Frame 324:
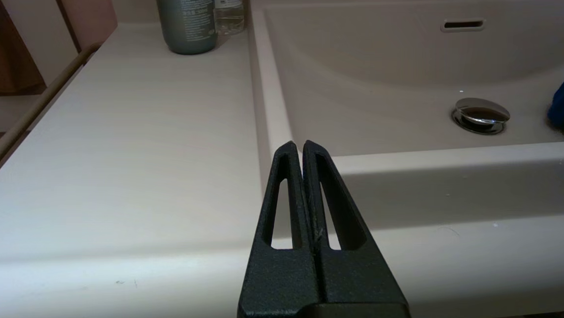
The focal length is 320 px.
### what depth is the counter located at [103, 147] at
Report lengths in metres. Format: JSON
{"estimate_m": 0.282}

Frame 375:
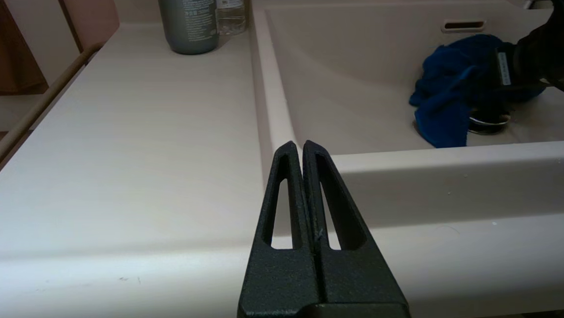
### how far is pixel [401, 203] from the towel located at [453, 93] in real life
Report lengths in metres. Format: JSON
{"estimate_m": 0.271}

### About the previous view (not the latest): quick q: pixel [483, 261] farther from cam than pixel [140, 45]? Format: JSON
{"estimate": false}

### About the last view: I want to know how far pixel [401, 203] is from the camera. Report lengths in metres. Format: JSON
{"estimate_m": 0.201}

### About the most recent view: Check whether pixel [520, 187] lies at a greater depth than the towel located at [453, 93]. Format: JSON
{"estimate": false}

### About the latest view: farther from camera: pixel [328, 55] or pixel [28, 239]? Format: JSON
{"estimate": "pixel [328, 55]"}

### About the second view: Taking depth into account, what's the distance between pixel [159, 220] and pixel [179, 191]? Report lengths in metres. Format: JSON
{"estimate_m": 0.030}

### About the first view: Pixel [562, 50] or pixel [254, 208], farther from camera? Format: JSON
{"estimate": "pixel [562, 50]"}

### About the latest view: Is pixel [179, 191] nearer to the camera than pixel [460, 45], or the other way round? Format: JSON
{"estimate": "pixel [179, 191]"}

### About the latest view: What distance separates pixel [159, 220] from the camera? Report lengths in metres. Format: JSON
{"estimate_m": 0.223}

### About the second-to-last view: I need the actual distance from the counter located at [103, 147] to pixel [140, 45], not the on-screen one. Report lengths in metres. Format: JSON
{"estimate_m": 0.232}

